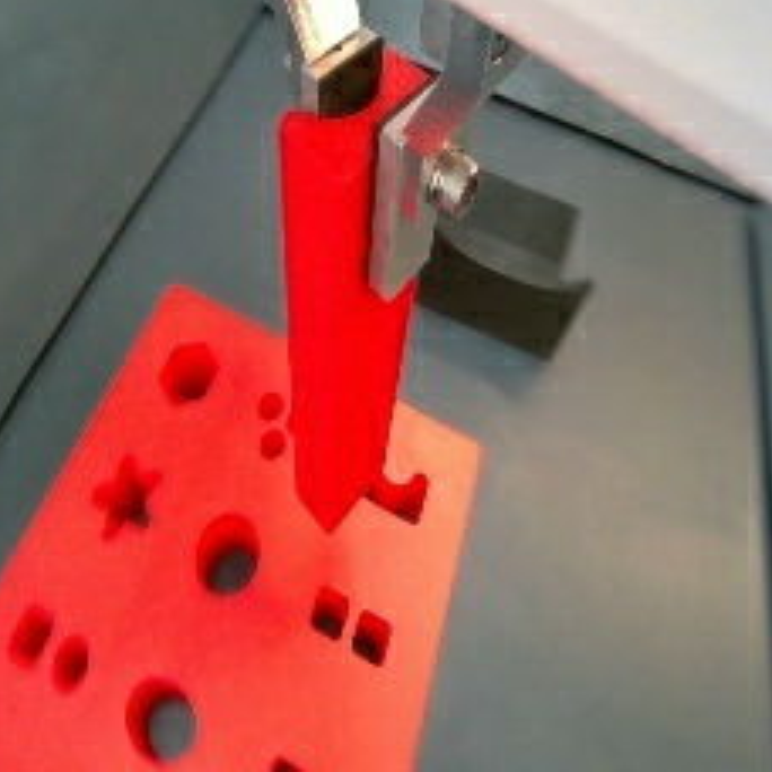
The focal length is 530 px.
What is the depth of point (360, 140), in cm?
12.3
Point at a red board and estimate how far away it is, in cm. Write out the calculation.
Pixel: (113, 604)
Opposite edges: (43, 510), (422, 714)
Span in the image = sqrt((422 - 43)^2 + (714 - 510)^2) = 430 px
Real span: about 22.7 cm
Distance from the camera = focal length * real span / span in the image = 530 * 22.7 / 430 = 28.0 cm
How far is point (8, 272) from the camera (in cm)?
36.8
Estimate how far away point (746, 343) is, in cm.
45.1
